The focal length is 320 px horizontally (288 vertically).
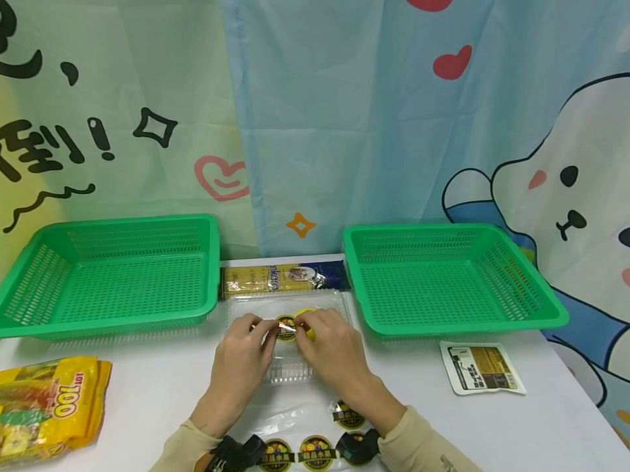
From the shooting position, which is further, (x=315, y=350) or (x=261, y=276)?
(x=261, y=276)

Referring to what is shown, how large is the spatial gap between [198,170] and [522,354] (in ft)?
2.284

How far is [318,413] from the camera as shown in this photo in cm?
50.3

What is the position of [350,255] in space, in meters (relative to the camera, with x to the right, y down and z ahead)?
(0.066, 0.041, 0.624)

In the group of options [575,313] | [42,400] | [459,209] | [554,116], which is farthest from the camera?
[459,209]

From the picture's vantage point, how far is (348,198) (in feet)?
2.075

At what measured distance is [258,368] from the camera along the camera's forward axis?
423 millimetres

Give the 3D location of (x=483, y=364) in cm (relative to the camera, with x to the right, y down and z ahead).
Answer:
(28.9, 24.7, 57.6)

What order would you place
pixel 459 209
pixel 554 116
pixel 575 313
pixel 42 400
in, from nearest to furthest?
1. pixel 42 400
2. pixel 554 116
3. pixel 575 313
4. pixel 459 209

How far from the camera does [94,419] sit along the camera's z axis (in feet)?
1.464

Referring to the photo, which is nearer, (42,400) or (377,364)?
(42,400)

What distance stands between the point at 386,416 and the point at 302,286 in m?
0.300

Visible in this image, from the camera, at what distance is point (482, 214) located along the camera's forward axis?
0.710 meters

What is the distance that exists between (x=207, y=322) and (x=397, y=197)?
1.504 ft

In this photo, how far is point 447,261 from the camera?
2.472 feet

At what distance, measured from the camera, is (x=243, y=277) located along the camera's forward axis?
65.0 cm

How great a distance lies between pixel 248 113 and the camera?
19.49 inches

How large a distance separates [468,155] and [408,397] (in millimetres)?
488

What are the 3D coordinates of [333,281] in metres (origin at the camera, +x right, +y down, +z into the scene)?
(0.037, 0.102, 0.661)

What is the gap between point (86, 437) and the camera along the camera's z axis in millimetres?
423

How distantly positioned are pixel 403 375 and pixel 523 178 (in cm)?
43.9

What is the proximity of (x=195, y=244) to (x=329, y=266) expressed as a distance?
0.986 ft

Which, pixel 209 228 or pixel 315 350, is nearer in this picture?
pixel 315 350
